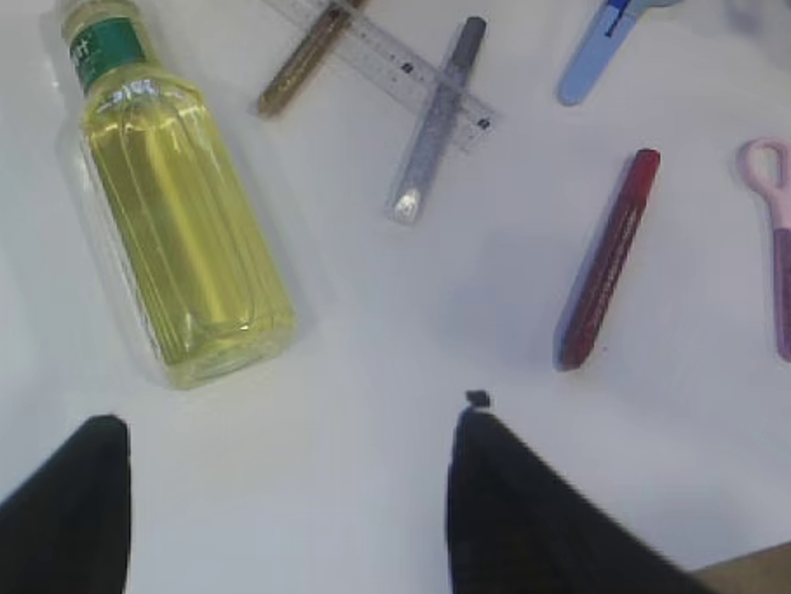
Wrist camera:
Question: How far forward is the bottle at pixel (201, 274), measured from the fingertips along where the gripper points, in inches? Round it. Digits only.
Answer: 9

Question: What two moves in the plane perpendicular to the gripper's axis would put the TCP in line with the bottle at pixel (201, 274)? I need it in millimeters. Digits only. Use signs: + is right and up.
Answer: -34, -66

